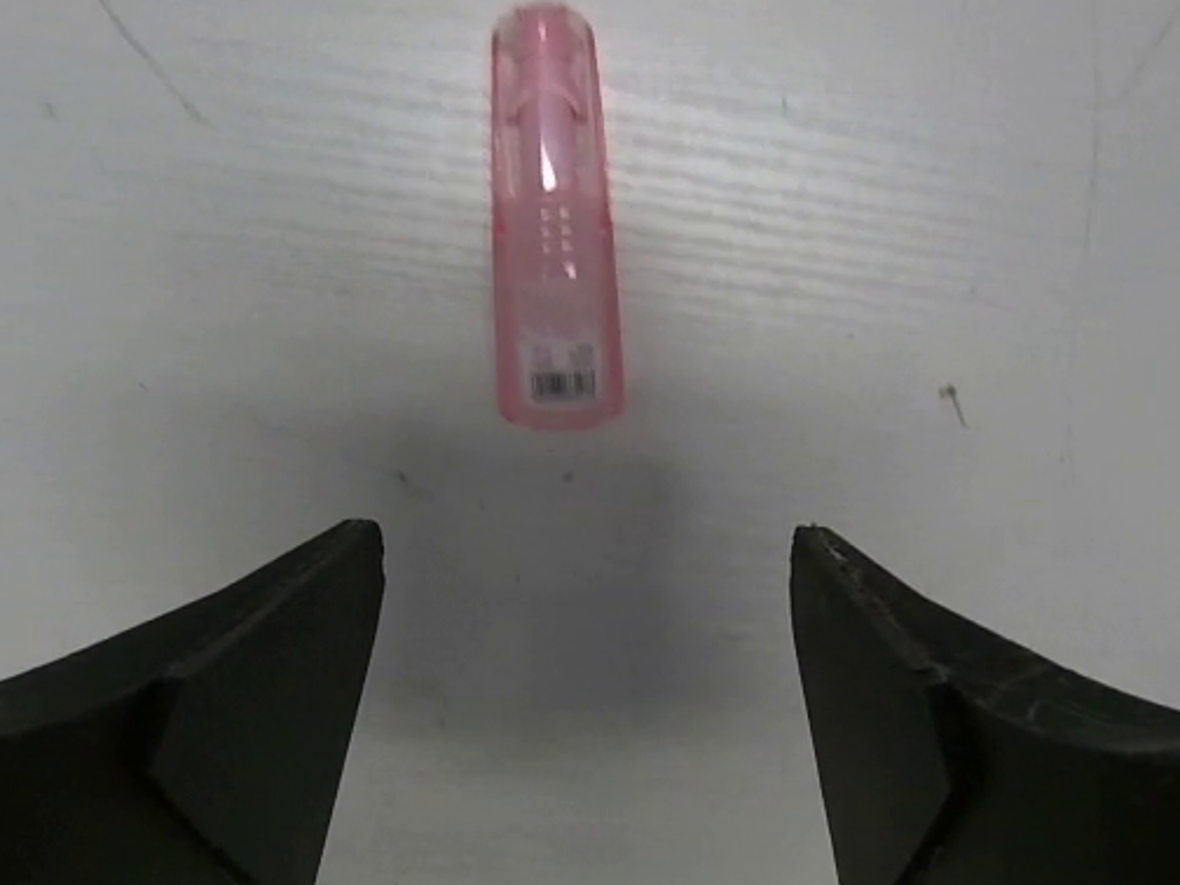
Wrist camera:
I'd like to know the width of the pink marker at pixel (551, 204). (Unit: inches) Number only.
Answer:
1
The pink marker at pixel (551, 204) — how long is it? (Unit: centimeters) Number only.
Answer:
9
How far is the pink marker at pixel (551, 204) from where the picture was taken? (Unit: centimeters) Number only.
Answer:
19
